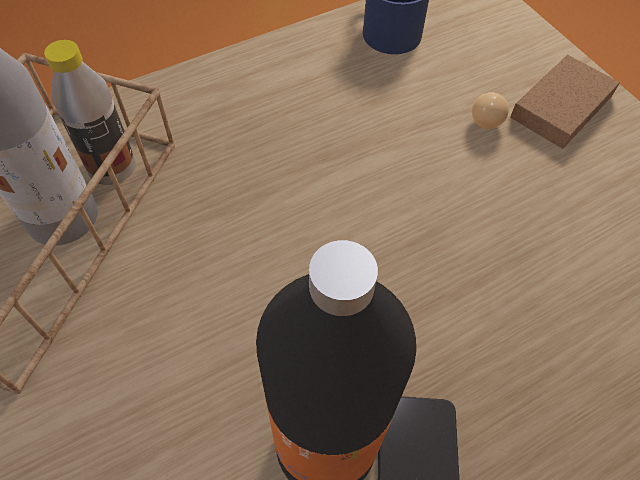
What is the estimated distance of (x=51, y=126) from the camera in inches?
20.97

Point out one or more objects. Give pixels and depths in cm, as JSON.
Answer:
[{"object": "bottle", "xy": [87, 111], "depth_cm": 57.7}, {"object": "box", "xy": [564, 100], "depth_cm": 71.8}]

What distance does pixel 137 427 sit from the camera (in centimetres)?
52.7

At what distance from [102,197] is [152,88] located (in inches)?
5.31

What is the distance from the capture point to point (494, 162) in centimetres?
69.7

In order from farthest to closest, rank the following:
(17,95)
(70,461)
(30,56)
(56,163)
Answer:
(30,56) → (56,163) → (70,461) → (17,95)

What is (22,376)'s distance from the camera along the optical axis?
541mm

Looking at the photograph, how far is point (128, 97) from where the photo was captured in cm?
74.4

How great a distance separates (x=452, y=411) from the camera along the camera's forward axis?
53.1cm

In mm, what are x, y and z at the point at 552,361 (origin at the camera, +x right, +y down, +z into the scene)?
(222, 116, 567)

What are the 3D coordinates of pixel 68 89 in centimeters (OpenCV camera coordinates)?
(-23.7, -14.2, 56.0)

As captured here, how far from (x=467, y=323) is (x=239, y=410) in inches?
9.26

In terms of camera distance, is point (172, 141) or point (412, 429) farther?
point (172, 141)

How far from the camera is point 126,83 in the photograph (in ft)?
2.066

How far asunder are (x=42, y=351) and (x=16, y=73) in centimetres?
25.1

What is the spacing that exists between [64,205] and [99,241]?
4.8 cm

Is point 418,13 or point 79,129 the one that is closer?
point 79,129

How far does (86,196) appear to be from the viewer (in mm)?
551
